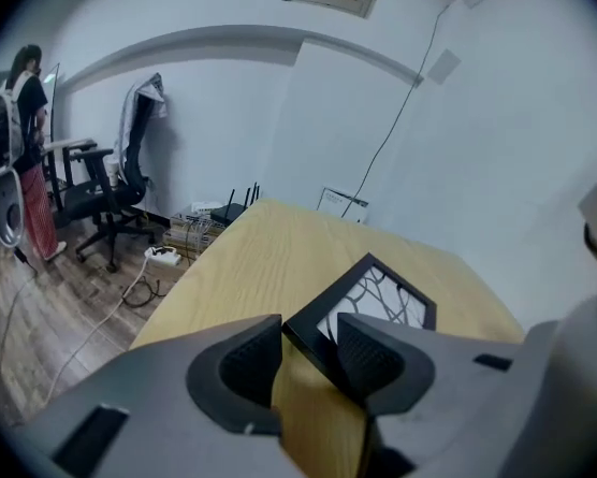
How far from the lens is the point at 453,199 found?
0.50 metres

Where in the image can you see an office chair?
(103, 189)

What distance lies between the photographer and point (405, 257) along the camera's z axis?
0.27 meters

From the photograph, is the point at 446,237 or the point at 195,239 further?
the point at 195,239

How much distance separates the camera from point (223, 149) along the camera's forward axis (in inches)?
34.29

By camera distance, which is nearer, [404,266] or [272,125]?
[404,266]

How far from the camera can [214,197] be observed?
3.383ft

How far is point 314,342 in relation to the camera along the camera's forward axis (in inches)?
3.77

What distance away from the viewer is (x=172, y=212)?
111.3 centimetres

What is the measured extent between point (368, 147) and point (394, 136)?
0.522 feet

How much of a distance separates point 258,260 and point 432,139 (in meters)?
0.93

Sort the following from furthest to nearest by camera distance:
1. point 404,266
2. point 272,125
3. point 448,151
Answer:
point 272,125 → point 448,151 → point 404,266

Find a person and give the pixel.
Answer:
(30, 139)

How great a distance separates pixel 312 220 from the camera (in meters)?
0.29

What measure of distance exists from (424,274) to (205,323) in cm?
31.5

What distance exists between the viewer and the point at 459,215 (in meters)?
0.46

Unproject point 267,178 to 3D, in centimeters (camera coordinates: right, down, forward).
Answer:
(-17.6, -34.0, 87.8)

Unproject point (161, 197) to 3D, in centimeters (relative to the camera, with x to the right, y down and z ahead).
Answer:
(-108.5, -31.6, 105.3)

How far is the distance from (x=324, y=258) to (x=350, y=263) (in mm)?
37
